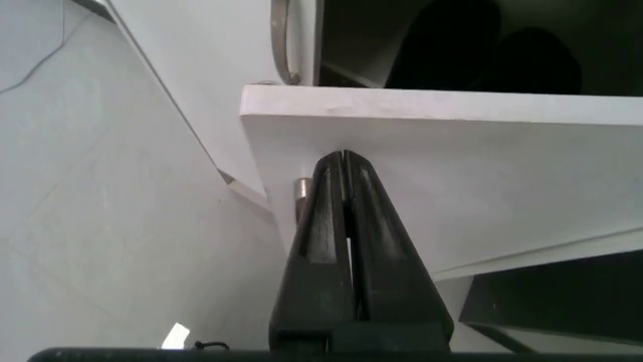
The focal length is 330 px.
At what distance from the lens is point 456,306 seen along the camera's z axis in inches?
34.97

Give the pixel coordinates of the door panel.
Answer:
[482,191]

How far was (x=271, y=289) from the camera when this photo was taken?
0.866 meters
